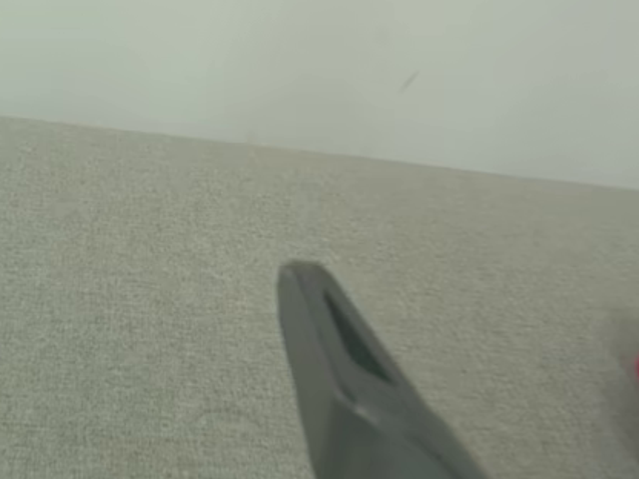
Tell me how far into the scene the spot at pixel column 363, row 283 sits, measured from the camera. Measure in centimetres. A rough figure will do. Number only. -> 34
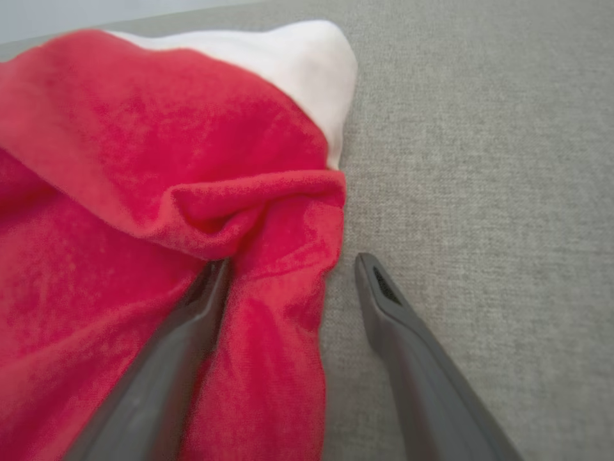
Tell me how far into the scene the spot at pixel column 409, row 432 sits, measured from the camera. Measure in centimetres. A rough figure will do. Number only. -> 6
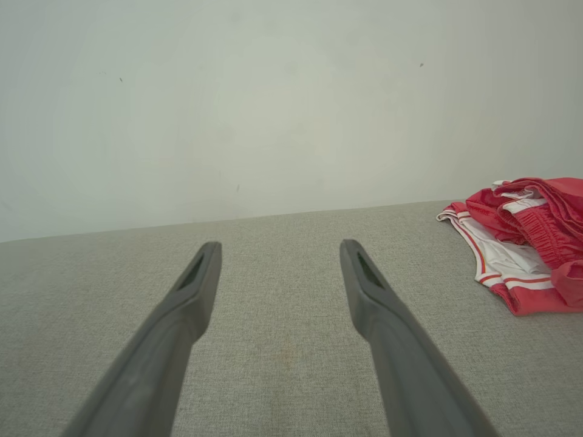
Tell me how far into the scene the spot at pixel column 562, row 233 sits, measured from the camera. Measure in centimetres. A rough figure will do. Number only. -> 25
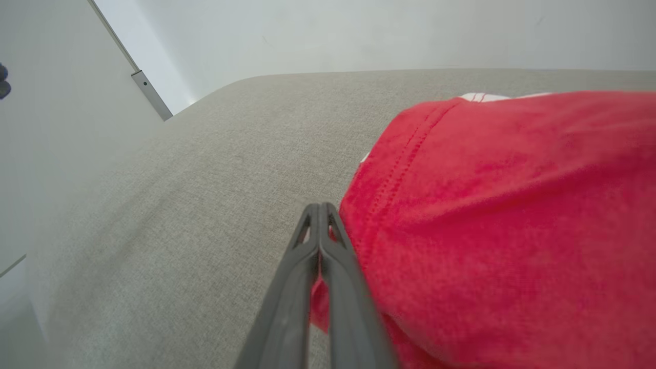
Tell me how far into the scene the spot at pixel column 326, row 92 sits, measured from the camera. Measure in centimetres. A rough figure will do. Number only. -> 31
